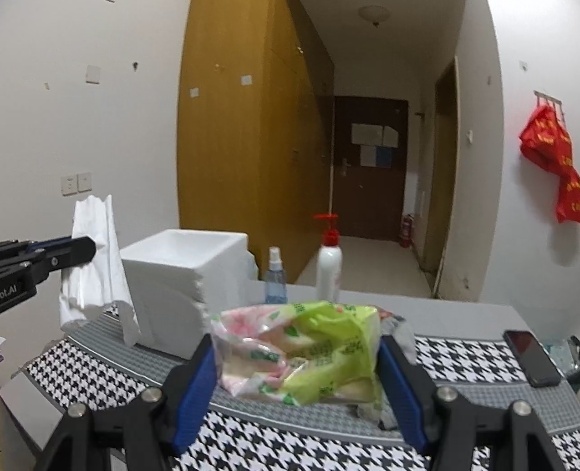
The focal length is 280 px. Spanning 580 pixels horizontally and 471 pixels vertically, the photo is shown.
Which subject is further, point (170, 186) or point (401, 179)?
point (401, 179)

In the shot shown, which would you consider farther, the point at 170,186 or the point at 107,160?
the point at 170,186

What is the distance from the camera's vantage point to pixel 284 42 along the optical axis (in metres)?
1.604

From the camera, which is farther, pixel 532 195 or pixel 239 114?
pixel 239 114

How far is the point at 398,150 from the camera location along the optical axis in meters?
3.549

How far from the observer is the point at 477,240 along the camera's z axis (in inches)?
52.99

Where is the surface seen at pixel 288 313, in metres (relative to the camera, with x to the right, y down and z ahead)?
(-0.001, 0.031, 0.107)

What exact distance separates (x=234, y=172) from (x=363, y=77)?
9.805 ft

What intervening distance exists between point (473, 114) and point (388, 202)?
7.866 feet

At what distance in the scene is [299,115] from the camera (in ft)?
7.093

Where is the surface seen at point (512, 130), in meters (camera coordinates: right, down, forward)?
(1.076, -0.557, 0.972)

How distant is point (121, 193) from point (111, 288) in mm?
1364

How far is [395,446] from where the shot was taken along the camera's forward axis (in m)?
0.229

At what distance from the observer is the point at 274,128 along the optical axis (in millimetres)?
1657

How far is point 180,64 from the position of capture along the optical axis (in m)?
1.494

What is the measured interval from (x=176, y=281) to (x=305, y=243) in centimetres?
245.9

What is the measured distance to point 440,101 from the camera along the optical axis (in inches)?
89.82

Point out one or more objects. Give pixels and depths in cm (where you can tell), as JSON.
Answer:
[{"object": "open white foam box", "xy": [184, 285], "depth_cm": 34.1}, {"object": "small clear blue spray bottle", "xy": [276, 280]}, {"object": "black phone", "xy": [530, 357], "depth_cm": 31.6}]
